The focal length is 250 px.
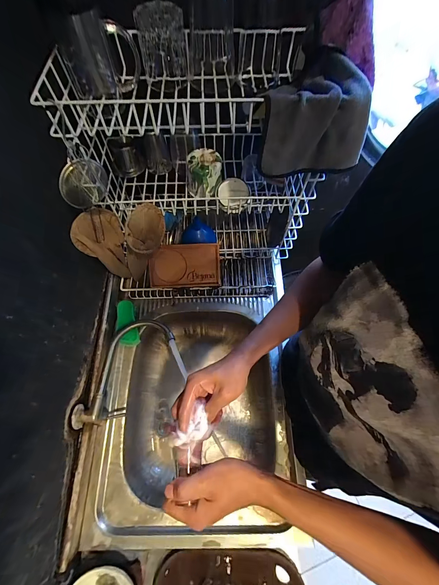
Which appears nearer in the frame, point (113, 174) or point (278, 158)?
point (278, 158)

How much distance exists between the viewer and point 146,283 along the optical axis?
28.81 inches

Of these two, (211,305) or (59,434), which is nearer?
(59,434)

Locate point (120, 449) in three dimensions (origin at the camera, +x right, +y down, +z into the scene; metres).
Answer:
(-0.234, 0.370, 0.595)

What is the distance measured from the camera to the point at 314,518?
11.57 inches

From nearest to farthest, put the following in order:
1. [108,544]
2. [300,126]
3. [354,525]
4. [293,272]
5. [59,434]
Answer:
[354,525]
[300,126]
[59,434]
[108,544]
[293,272]

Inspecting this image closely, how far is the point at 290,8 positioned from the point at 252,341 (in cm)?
54.8

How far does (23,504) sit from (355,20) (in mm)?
895

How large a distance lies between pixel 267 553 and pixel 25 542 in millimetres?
450

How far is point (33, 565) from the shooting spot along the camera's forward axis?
40.9 centimetres

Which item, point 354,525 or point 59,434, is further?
point 59,434

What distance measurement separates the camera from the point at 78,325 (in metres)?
0.54

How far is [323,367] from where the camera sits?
0.36 meters

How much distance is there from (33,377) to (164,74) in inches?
22.62

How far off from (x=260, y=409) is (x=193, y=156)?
0.69m

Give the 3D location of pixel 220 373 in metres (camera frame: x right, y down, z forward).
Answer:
(0.001, 0.119, 0.371)

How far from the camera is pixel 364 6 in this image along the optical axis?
36.0cm

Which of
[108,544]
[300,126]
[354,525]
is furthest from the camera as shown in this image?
[108,544]

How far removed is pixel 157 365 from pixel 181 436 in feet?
1.55

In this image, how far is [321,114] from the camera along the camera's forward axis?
383 mm

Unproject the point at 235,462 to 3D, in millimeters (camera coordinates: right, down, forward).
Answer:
(21, 222, 330)

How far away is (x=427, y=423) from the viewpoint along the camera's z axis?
8.36 inches

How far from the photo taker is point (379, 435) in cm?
28.8
